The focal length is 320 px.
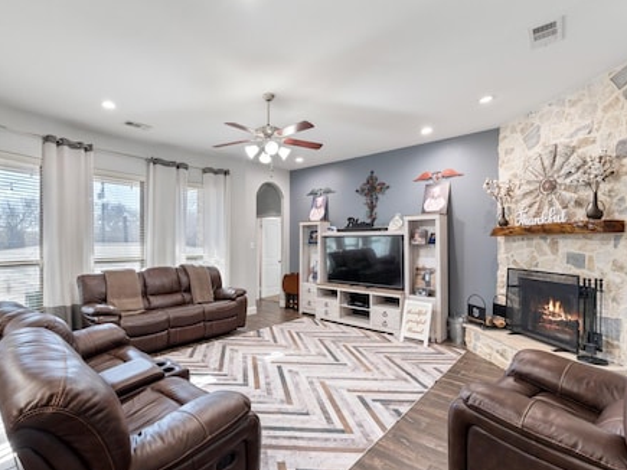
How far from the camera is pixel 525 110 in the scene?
394 centimetres

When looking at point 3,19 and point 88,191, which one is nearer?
point 3,19

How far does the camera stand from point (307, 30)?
229 cm

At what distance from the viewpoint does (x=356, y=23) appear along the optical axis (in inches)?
89.0

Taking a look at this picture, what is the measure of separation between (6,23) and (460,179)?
4937mm

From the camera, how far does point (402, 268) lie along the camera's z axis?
190 inches

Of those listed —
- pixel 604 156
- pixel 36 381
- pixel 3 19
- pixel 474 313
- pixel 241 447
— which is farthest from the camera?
pixel 474 313

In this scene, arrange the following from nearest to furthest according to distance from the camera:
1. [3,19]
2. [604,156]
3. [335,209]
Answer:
[3,19]
[604,156]
[335,209]

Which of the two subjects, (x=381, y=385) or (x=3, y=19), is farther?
(x=381, y=385)

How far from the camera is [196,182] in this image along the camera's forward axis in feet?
17.0

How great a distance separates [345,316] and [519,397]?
3.68 m

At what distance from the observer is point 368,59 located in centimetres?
271

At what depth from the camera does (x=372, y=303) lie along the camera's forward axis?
4.91m

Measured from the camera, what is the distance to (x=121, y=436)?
0.97m

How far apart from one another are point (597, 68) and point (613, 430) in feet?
9.82

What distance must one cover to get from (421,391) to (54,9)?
4.00m

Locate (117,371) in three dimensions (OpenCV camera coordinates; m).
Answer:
(-1.23, 0.85, 1.85)

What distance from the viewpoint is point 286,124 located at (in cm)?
404

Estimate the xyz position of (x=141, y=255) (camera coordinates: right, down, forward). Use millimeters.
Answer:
(-2618, 317, 4562)

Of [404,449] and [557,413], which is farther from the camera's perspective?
[404,449]

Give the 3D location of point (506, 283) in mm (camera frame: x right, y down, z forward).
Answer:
(2254, 587, 4185)

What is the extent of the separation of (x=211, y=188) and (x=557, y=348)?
4884 mm

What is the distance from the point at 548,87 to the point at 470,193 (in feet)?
4.92
